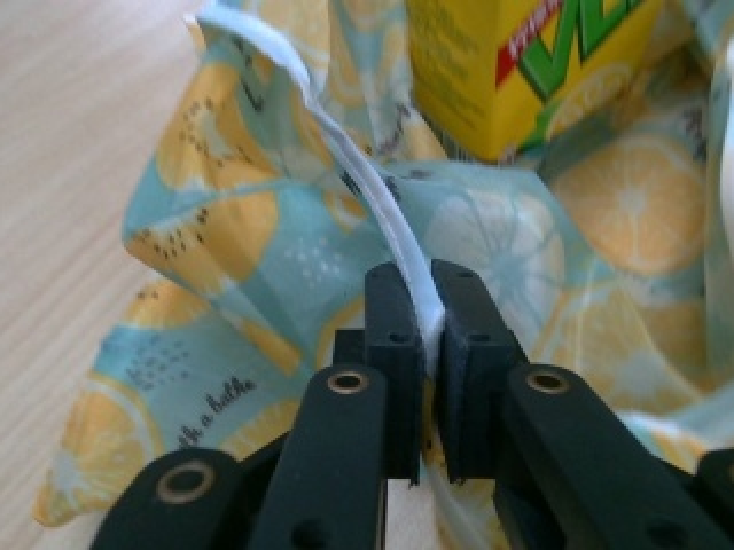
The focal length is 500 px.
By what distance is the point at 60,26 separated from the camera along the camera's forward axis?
11.06 inches

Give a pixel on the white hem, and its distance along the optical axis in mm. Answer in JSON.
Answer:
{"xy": [386, 216], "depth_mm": 94}

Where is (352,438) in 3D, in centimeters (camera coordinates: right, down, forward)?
(-0.2, 2.0, 6.0)

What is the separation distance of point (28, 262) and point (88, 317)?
0.045 m

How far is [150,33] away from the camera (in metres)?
0.263

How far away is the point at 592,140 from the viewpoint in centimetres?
18.3

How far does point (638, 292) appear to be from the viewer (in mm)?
161

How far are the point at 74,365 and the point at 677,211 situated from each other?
220 mm

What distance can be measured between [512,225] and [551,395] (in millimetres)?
43

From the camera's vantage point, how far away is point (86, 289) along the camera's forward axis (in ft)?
0.635

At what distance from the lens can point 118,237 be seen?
0.204m

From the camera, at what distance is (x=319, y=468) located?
5.5cm

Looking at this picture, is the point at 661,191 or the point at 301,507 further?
the point at 661,191

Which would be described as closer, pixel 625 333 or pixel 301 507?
pixel 301 507

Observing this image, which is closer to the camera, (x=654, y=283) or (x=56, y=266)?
(x=654, y=283)

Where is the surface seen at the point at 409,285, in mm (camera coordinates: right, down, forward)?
(8, 2, 93)

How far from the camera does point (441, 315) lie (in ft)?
0.294
